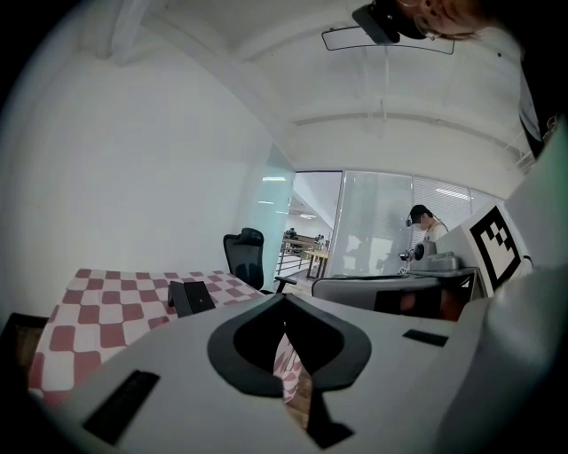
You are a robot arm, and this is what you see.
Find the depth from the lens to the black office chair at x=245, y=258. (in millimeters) approximately 1266 mm
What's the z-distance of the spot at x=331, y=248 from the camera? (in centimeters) approximately 198.0 cm
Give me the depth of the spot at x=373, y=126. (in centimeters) approximately 178.0 cm
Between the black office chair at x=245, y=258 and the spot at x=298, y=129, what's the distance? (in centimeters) approximately 281.3 cm
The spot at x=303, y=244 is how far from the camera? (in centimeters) approximately 367.1 cm
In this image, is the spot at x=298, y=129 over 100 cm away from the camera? yes
